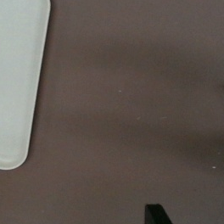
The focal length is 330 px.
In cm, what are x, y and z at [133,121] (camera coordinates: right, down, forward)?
(2.8, 1.3, 45.2)

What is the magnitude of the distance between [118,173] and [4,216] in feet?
0.640

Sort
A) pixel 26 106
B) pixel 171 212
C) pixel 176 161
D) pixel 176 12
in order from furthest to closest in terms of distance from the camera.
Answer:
pixel 171 212 > pixel 176 161 > pixel 26 106 > pixel 176 12

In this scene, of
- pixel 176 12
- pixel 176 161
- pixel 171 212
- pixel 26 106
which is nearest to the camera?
pixel 176 12

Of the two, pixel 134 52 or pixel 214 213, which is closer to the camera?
pixel 134 52

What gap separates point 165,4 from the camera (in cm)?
39.4

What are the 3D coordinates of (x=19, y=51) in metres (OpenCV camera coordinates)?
(-0.118, -0.078, 0.405)

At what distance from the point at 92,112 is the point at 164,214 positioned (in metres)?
0.318

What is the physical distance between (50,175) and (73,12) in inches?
9.33

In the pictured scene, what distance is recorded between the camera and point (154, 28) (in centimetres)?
40.5

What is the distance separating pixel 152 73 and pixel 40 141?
7.10 inches

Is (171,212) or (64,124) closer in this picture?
(64,124)

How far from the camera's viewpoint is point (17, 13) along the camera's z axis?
15.22 inches

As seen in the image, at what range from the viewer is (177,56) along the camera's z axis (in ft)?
1.377

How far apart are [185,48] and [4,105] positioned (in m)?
0.247

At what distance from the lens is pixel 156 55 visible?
41.8cm

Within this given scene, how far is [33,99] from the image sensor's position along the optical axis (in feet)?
1.412

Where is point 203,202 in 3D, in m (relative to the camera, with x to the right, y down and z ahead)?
(0.132, 0.132, 0.508)

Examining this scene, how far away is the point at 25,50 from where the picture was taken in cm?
40.5

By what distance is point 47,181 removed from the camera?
1.590ft

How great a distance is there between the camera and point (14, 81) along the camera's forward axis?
421 mm

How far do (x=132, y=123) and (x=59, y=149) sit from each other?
0.111 meters
